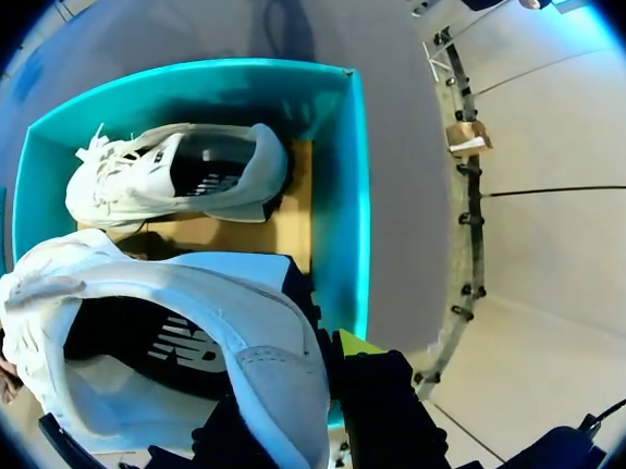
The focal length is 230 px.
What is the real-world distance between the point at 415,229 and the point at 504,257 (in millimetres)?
1243

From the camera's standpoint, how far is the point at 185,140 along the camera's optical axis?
0.559 ft

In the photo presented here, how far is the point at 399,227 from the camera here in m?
0.31

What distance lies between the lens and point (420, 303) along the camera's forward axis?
0.33 metres

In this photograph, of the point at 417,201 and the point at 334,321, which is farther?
the point at 417,201

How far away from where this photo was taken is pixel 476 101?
1167 millimetres

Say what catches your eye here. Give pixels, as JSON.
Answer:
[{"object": "held sneaker", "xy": [171, 336]}]

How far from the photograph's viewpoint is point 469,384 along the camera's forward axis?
0.98 m

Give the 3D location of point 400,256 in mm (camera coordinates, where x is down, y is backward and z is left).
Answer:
(31, -315, -126)

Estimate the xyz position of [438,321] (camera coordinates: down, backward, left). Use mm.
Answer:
(151, -338, -218)

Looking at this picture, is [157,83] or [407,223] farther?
[407,223]

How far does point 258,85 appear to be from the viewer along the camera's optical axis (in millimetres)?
159

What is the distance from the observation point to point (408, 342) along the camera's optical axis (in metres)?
0.33

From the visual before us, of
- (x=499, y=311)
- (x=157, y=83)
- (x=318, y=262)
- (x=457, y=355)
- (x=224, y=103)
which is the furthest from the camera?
(x=457, y=355)

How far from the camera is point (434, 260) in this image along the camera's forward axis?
0.33 metres

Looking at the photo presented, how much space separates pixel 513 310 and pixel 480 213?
66.1 centimetres

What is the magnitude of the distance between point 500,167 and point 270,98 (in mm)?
1470

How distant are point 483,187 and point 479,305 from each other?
791 millimetres
